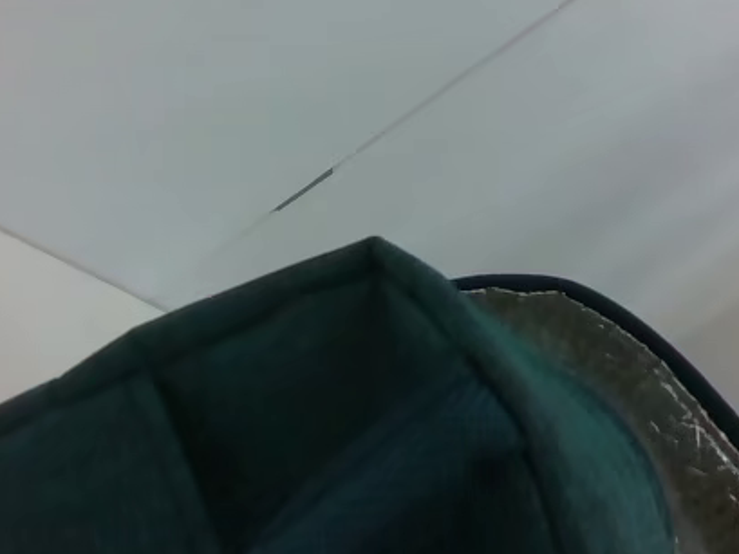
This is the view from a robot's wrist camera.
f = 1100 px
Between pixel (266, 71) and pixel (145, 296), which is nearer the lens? Pixel (266, 71)
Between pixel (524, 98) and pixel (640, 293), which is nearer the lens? Pixel (524, 98)
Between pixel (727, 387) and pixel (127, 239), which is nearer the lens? Pixel (127, 239)
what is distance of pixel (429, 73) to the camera 63.6 cm
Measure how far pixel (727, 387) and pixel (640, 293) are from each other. 48.2 cm
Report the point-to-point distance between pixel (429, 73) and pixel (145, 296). 22.5 cm
